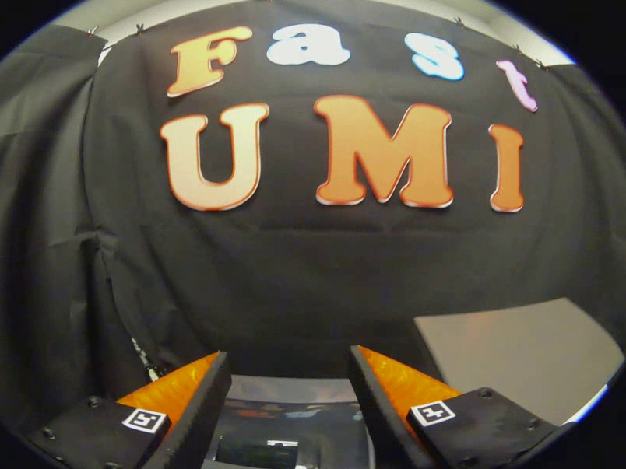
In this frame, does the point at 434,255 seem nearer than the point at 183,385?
No

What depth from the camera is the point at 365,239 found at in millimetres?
621

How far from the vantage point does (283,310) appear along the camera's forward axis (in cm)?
68.6

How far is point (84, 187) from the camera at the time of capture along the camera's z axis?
1.754 ft

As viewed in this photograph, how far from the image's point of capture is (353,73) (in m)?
0.514

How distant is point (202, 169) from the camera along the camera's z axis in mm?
597

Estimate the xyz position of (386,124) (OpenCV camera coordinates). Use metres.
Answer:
(0.187, -0.312, 0.543)

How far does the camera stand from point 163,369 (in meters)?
0.727

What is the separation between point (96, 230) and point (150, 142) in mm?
366

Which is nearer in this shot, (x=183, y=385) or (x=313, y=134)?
(x=183, y=385)

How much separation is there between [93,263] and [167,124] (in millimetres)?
550

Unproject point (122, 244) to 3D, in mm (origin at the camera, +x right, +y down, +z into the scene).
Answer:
(-591, 28, 618)

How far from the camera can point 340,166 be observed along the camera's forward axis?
578mm

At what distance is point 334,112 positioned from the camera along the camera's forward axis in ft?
1.781

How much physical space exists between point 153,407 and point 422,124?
71.1cm

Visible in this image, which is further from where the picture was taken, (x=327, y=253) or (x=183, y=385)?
(x=327, y=253)

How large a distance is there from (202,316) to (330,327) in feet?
1.347

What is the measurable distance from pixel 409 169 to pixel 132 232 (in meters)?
0.819

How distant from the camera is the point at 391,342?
2.259 ft

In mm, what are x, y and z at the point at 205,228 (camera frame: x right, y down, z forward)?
(-293, -22, 641)

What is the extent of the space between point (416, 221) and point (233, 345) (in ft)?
2.356
